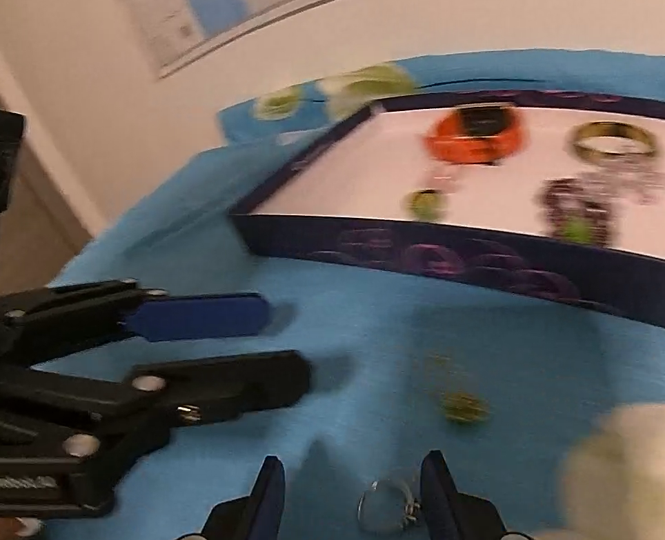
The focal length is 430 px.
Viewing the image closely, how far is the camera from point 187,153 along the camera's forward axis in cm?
75.4

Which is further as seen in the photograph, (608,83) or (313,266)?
(608,83)

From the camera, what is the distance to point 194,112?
2.172 feet

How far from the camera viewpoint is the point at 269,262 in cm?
25.7

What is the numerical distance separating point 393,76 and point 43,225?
119.9 cm

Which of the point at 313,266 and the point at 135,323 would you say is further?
the point at 313,266

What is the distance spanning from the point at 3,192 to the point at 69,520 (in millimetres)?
156

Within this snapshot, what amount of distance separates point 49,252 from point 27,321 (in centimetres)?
128.7

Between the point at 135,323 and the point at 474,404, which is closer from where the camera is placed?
the point at 474,404

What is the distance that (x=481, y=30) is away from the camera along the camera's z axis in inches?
13.60

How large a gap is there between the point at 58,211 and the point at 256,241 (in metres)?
1.235

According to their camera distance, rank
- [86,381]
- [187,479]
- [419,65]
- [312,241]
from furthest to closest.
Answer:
[419,65] > [312,241] > [187,479] > [86,381]

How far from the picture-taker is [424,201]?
22.4 centimetres

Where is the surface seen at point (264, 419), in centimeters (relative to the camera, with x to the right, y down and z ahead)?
(-2.8, 6.0, 16.2)

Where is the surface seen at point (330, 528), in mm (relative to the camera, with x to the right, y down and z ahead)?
(-1, 80, 115)

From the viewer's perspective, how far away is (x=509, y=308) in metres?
0.159

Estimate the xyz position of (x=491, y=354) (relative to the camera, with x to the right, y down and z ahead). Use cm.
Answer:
(5.8, 2.9, 14.5)

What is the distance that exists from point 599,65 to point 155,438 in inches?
15.75

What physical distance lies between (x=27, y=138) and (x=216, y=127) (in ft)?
2.864

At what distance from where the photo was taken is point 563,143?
24.7 centimetres

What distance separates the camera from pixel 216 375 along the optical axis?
0.376 feet

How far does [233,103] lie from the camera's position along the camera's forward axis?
0.601 metres

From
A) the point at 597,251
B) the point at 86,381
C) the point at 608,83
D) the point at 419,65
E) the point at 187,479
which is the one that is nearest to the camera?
the point at 86,381
